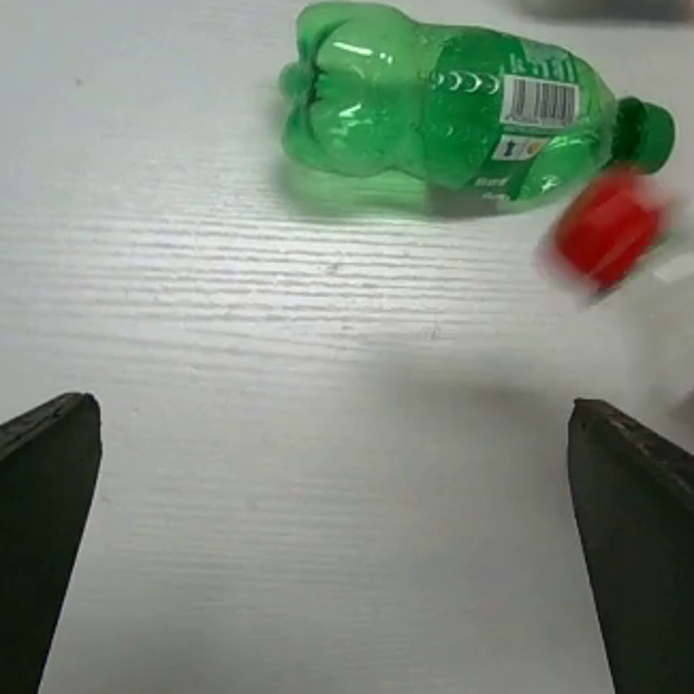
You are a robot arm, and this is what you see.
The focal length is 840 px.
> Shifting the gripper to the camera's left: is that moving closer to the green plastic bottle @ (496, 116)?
no
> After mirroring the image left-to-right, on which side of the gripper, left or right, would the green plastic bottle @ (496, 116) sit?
left
